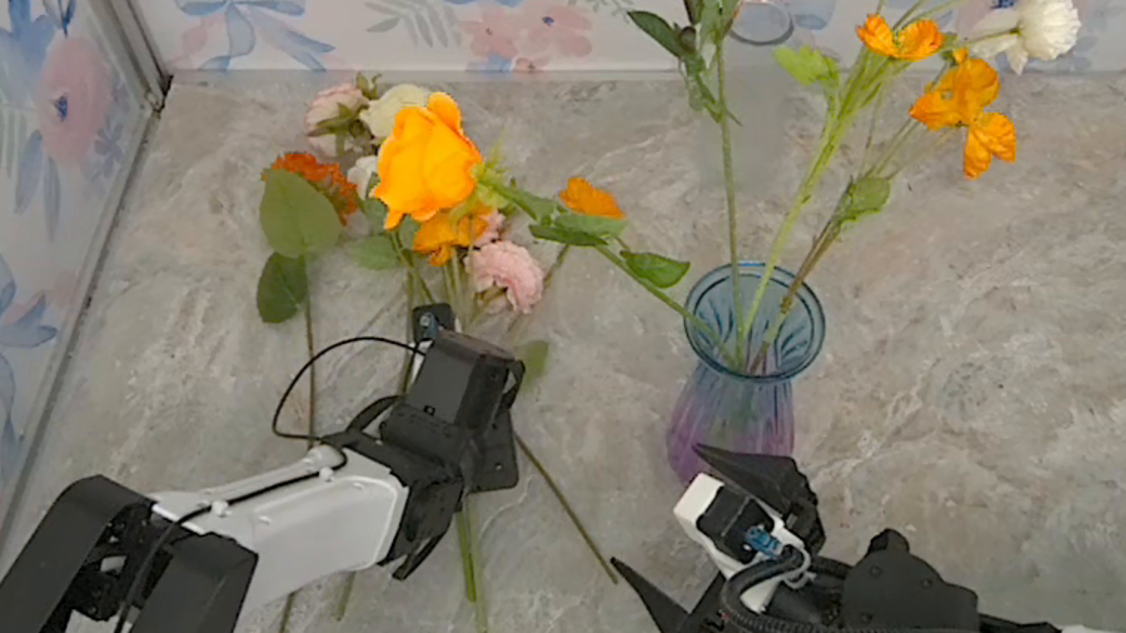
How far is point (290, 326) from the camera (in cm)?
102.8
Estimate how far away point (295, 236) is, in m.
1.043
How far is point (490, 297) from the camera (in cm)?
102.4
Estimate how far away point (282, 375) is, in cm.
100.1
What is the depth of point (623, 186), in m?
1.142
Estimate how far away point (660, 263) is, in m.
0.672
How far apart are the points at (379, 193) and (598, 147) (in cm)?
56.6
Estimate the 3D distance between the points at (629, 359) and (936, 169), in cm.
39.5
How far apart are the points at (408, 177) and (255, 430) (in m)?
0.468
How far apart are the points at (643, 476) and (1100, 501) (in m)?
0.384
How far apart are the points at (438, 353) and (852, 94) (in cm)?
32.9
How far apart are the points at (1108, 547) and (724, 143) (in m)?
0.482
